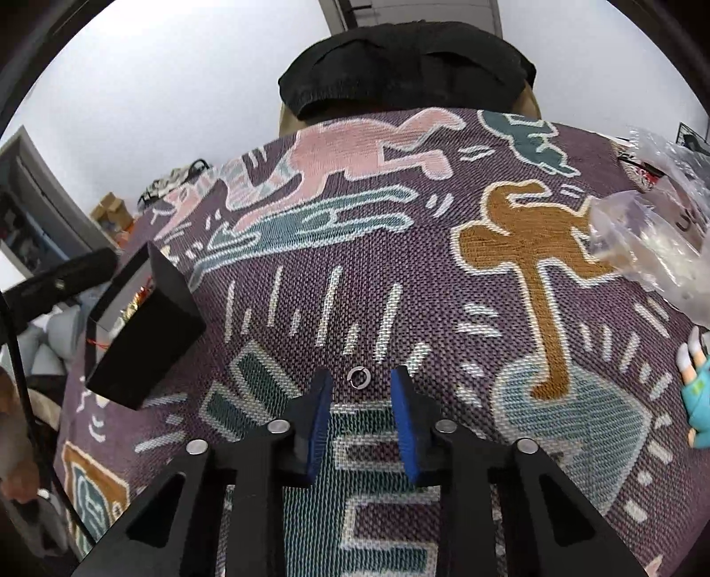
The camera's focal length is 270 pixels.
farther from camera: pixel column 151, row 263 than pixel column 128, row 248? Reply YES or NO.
NO
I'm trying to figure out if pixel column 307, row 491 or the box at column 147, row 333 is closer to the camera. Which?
pixel column 307, row 491
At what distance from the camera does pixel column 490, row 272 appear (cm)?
16.3 cm
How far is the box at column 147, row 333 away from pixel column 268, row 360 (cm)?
10.0 cm
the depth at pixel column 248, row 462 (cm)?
6.3 cm
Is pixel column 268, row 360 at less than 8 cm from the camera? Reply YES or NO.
NO
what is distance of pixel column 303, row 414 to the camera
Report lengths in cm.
8.7 cm
